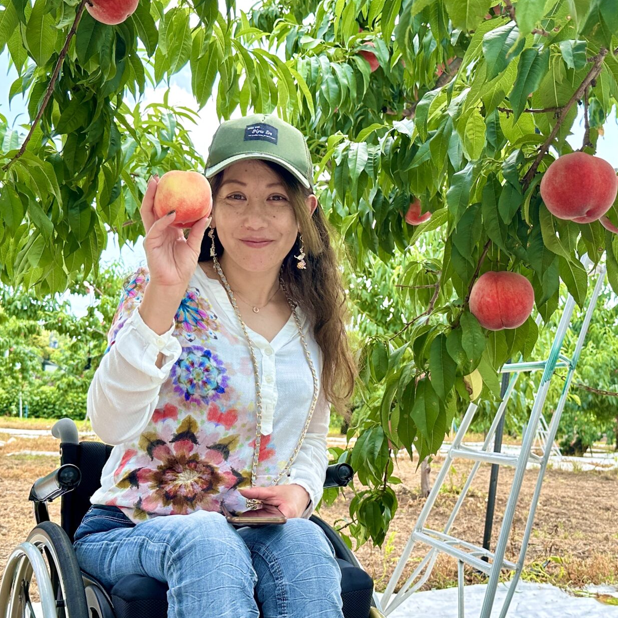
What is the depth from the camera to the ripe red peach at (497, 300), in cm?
162.4
